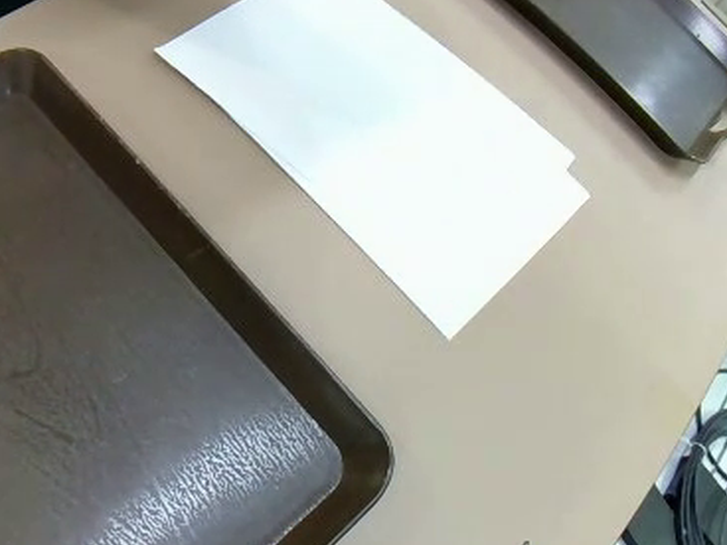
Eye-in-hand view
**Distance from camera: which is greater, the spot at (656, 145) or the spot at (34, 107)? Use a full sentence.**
Of the spot at (656, 145) and the spot at (34, 107), the more distant from the viewpoint is the spot at (656, 145).

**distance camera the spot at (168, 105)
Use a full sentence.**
Relative to the camera, the spot at (168, 105) sits at a depth of 49.6 centimeters.

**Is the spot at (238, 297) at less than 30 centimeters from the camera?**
No.

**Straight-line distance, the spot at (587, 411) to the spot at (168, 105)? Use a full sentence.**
From the spot at (587, 411) to the spot at (168, 105) it is 37.5 centimeters.

